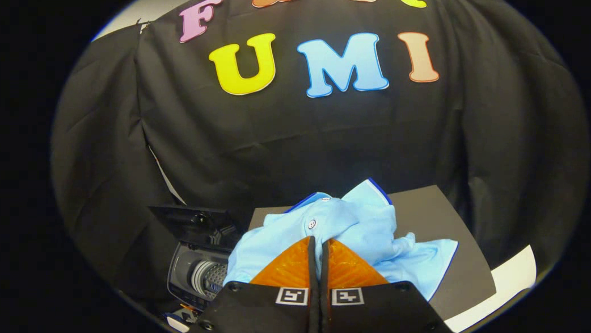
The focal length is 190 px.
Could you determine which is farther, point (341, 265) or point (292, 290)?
point (341, 265)

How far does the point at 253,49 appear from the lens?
2.199ft

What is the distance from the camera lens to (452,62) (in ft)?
1.646

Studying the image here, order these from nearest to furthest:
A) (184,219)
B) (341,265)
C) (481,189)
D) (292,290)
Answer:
1. (292,290)
2. (341,265)
3. (184,219)
4. (481,189)

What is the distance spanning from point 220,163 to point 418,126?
3.320ft

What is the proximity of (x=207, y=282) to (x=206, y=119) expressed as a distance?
2.700ft

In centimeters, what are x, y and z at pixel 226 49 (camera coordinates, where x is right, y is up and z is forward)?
(-35.2, 61.9, 66.1)

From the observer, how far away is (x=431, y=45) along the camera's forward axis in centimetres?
49.8

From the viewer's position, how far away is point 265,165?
3.057 ft

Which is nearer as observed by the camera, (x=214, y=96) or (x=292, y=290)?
(x=292, y=290)

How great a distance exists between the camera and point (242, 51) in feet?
2.215

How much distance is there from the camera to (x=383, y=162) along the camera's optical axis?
848mm

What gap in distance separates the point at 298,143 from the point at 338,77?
390 mm

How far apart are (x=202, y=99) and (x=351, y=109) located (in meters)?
0.710

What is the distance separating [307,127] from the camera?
2.700ft

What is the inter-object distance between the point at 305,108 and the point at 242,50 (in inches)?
17.65

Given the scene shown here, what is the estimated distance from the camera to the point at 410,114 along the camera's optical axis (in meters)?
0.701

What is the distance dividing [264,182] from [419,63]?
3.357 feet

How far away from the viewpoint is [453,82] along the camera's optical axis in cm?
55.6

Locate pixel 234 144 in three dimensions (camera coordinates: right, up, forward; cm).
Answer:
(-30.5, 12.5, 88.5)

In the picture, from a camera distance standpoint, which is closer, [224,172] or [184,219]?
[184,219]

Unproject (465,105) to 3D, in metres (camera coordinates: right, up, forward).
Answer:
(0.792, 0.341, 0.557)

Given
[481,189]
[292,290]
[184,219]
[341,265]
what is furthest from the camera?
[481,189]
